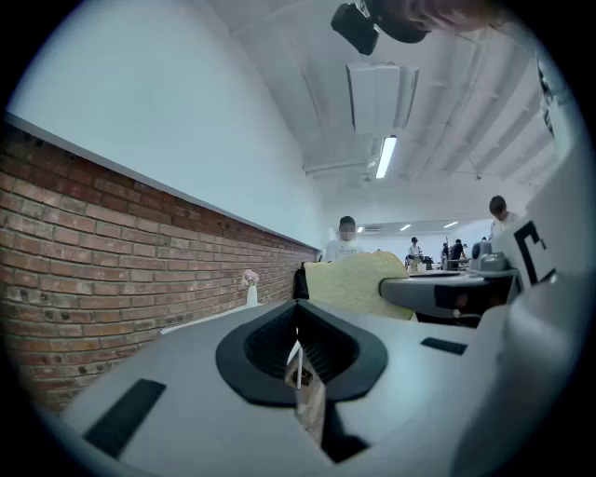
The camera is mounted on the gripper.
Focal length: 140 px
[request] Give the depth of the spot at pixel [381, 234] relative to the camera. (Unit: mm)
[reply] about 4639 mm
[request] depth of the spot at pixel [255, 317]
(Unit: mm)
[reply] about 80 mm
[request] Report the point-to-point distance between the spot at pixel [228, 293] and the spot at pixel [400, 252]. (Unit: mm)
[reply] about 5490 mm
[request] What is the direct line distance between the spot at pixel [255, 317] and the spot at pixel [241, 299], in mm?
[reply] about 1128 mm
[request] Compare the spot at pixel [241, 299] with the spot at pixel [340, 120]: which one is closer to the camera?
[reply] the spot at pixel [241, 299]
